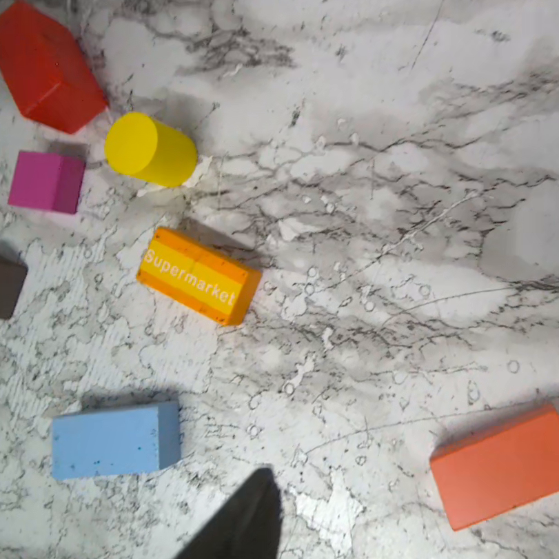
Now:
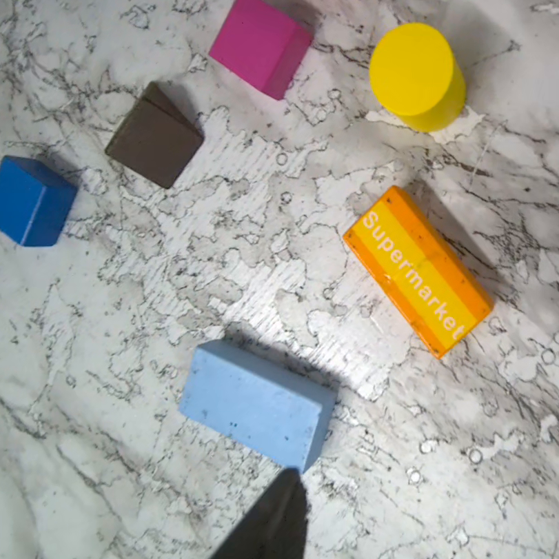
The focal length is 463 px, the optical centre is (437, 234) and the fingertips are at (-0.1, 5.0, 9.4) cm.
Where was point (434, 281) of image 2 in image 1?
[205, 273]
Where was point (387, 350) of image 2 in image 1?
[203, 348]
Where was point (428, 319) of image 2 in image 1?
[209, 302]
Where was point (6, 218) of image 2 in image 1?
out of view
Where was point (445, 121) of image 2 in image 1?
[188, 171]
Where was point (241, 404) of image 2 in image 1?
[97, 443]
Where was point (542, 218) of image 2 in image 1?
[271, 201]
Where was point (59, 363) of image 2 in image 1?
out of view
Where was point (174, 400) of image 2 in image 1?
[53, 480]
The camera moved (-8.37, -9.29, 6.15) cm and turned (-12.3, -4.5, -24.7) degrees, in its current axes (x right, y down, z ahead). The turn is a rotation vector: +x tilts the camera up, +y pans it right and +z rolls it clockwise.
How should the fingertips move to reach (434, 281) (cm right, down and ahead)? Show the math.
Same point in image 1: (205, 273)
Lens distortion: small
With the camera's turn undone = (205, 273) rotated by (12.3, 4.5, 24.7) degrees = (268, 84)
Disparity in y = 84 - 281 = -197 px
Pixels from centre = 84 - 234 = -150 px
Depth = (focal length · move down - pixels from centre · move ahead) / disparity = (463 · (-9.29) - (-150) · 6.15) / (-197) = (-4301.27 - (-922.5)) / (-197) = -3378.77 / (-197) = 17.2 cm
Right of the camera = (x - centre x) · depth / focal length = (434 - 437) · 17.2 / 463 = -0.1 cm
Down from the camera = (y - centre y) · depth / focal length = (281 - 234) · 17.2 / 463 = 1.7 cm
From the fingertips = (right, down, depth) - fingertips = (-0.1, 1.7, 17.2) - (-0.1, 5.0, 9.4) = (0.0, -3.3, 7.8) cm
Between the fingers? no
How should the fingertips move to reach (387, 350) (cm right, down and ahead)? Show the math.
Same point in image 1: (203, 348)
Lens distortion: small
With the camera's turn undone = (203, 348) rotated by (12.3, 4.5, 24.7) degrees = (243, 152)
Disparity in y = 152 - 350 = -198 px
Pixels from centre = 152 - 234 = -82 px
Depth = (focal length · move down - pixels from centre · move ahead) / disparity = (463 · (-9.29) - (-82) · 6.15) / (-198) = (-4301.27 - (-504.3)) / (-198) = -3796.97 / (-198) = 19.2 cm
Right of the camera ≈ -2.1 cm
Down from the camera ≈ 4.5 cm
From the fingertips = (right, down, depth) - fingertips = (-2.1, 4.5, 19.2) - (-0.1, 5.0, 9.4) = (-2.0, -0.5, 9.8) cm
Between the fingers? no
